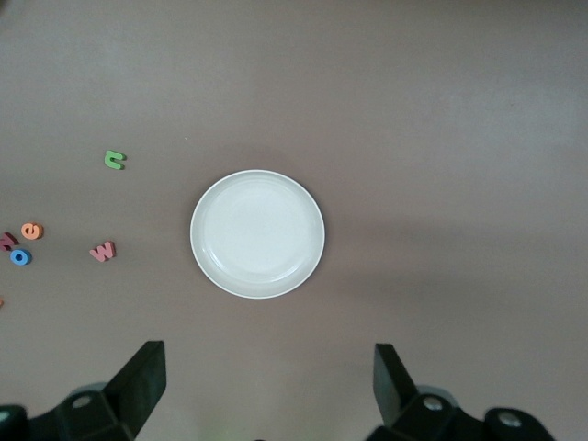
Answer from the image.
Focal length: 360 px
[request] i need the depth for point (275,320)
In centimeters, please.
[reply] ~58.3 cm.
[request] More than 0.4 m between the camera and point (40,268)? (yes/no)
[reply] Yes.
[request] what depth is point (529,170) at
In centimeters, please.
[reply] ~53.7 cm.
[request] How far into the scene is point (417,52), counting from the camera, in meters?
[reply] ~0.495 m.
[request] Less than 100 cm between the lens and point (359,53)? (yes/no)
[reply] Yes.
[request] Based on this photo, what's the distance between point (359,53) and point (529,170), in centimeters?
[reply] ~31.3 cm.
